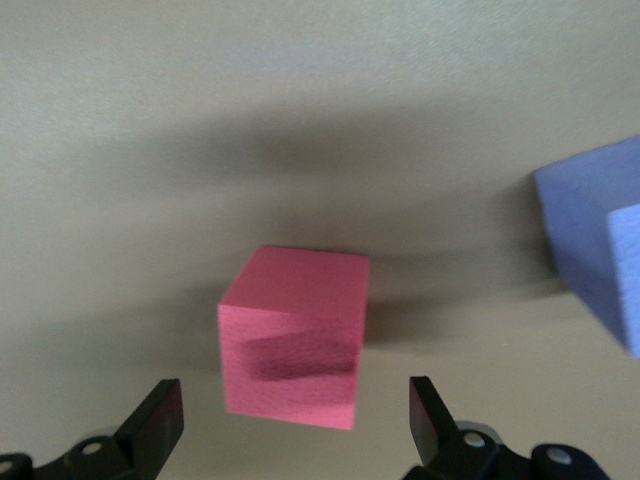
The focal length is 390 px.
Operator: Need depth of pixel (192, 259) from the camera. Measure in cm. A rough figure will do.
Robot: 21 centimeters
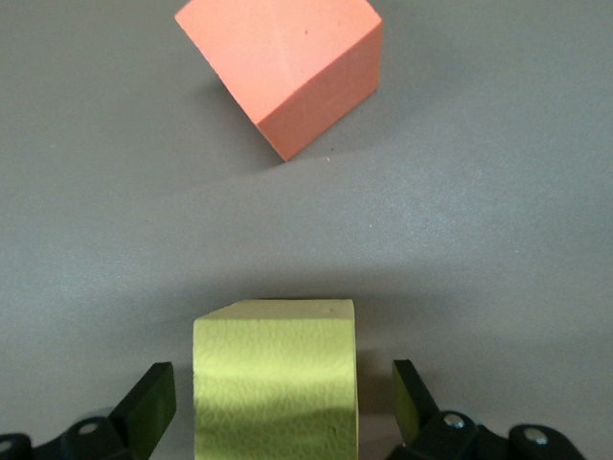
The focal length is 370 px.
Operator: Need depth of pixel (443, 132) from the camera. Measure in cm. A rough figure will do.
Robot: 19 centimeters
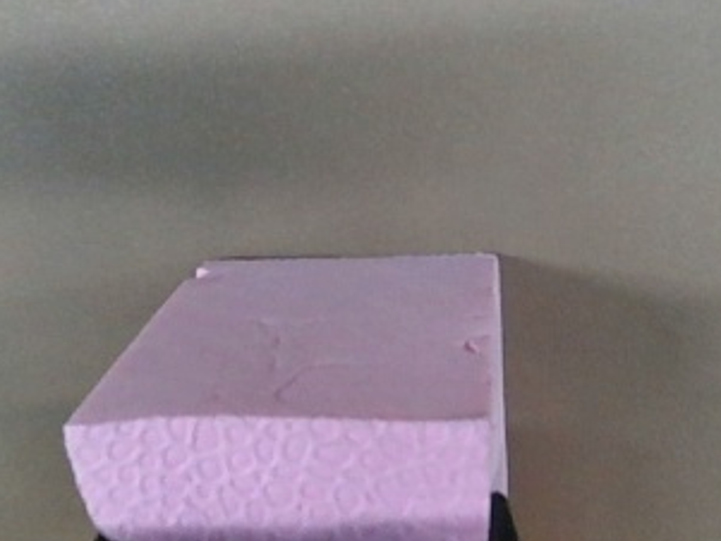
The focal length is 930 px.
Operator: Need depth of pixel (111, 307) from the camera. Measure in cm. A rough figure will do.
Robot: 20 centimeters
